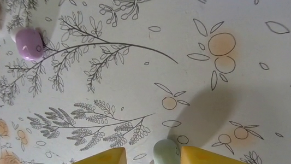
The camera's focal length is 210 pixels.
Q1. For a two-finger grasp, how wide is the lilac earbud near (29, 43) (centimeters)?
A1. Approx. 1.7 cm.

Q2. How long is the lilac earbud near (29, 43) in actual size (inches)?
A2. Approx. 0.9 in.

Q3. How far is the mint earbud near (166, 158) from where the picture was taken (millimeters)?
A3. Approx. 118 mm.

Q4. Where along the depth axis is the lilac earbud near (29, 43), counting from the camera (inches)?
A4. Approx. 5.4 in.

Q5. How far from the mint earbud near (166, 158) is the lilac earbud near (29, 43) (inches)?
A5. Approx. 4.4 in.

